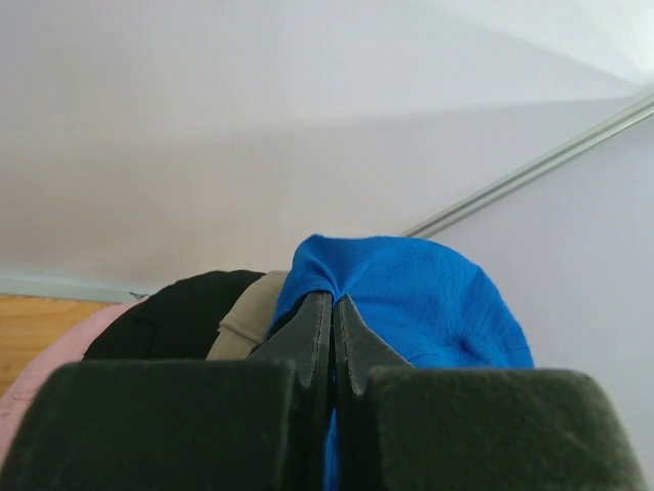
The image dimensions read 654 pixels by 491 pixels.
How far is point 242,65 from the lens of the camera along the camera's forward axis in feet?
1.283

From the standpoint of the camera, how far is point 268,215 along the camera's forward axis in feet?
2.115

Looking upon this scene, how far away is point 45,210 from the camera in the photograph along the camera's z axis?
18.43 inches

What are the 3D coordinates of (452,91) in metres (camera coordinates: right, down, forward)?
(0.168, -0.205, 0.532)

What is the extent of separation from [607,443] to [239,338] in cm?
13.3

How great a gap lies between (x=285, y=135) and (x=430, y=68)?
0.193 m

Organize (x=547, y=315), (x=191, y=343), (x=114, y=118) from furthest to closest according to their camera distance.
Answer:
1. (x=547, y=315)
2. (x=114, y=118)
3. (x=191, y=343)

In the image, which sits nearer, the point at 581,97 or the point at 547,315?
the point at 581,97

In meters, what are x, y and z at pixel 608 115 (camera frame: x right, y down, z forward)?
(0.525, -0.242, 0.732)

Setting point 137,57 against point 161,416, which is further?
point 137,57

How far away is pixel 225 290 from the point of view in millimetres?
172

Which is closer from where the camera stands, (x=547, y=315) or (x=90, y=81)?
(x=90, y=81)

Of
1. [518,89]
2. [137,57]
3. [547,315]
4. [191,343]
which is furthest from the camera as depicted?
[547,315]

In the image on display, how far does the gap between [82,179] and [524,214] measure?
0.759 m

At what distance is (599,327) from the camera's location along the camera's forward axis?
0.693m

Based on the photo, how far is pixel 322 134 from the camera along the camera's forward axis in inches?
20.36

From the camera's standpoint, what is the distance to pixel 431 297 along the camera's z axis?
16.5cm

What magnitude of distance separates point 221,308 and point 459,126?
54.7 centimetres

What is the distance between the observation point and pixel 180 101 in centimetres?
40.0

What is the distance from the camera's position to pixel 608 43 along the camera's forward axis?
549 millimetres

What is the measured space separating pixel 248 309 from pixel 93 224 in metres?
0.455

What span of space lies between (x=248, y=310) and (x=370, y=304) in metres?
0.048

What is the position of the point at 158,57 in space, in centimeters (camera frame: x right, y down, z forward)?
(-14.8, -16.6, 35.3)
